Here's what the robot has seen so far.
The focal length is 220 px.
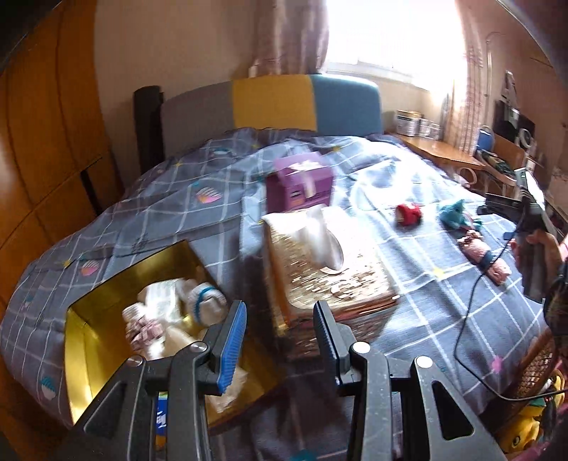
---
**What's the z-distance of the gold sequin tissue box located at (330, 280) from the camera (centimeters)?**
19.2 cm

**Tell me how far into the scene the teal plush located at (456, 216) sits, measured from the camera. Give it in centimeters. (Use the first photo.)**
39.3 cm

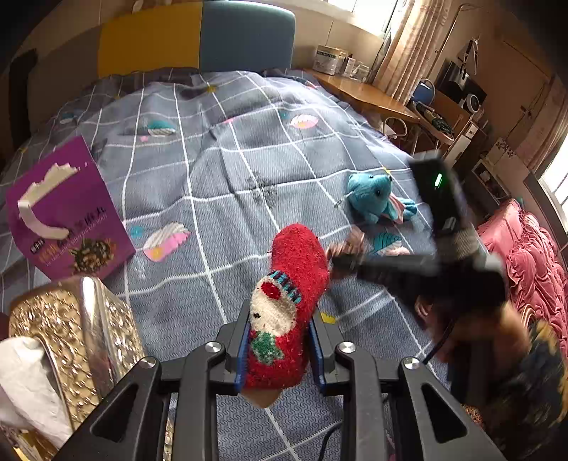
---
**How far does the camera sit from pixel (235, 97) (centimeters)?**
43.1 cm

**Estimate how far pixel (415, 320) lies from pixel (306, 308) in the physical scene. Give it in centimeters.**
23.9 cm

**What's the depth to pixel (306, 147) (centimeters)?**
38.8 cm

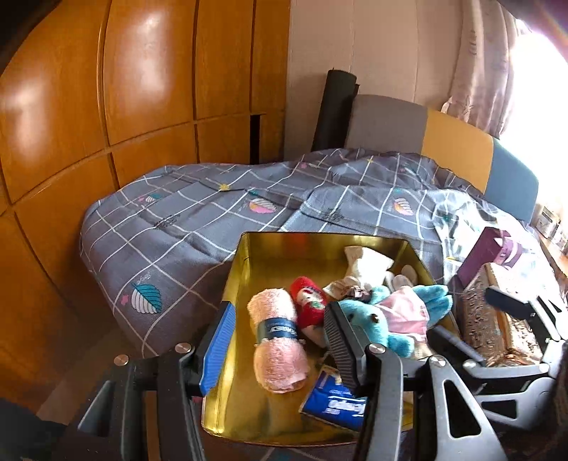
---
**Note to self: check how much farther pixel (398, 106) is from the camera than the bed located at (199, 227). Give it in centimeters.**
35.5 cm

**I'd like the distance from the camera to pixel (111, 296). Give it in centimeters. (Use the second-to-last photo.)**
13.1 cm

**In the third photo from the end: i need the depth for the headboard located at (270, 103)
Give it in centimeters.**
85.9 cm

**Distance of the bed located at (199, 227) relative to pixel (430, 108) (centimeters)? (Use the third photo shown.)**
114.3 cm

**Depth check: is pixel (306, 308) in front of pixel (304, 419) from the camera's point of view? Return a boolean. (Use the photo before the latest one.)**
true

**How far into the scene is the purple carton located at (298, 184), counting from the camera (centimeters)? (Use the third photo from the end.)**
31.3 cm

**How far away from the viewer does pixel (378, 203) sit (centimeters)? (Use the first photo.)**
49.9 cm

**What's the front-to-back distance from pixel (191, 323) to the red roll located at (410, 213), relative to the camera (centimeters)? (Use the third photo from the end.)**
15.2 cm

